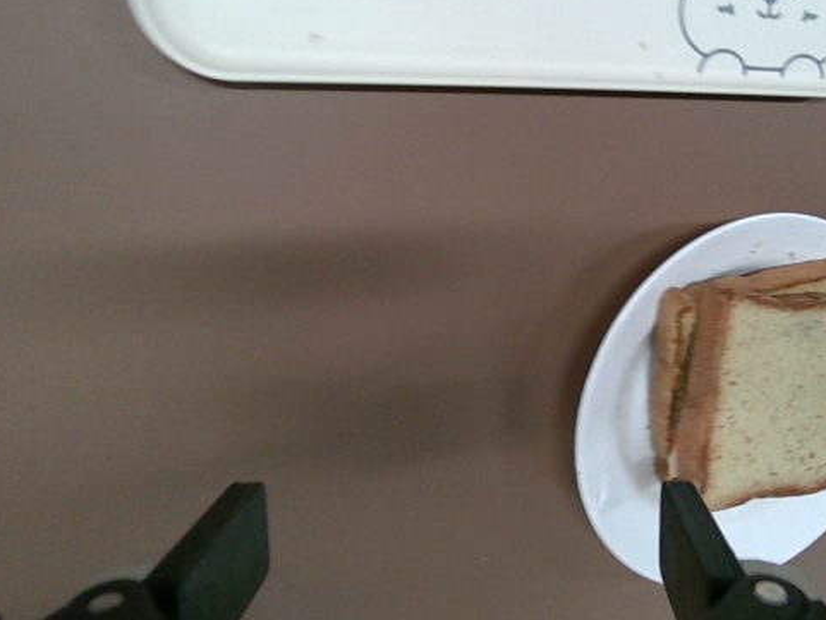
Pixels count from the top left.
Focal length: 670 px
the plate located at (620, 426) depth along approach from the fingertips: 198 mm
the plate located at (620, 426) lateral position vs fingertips: right by 73 mm
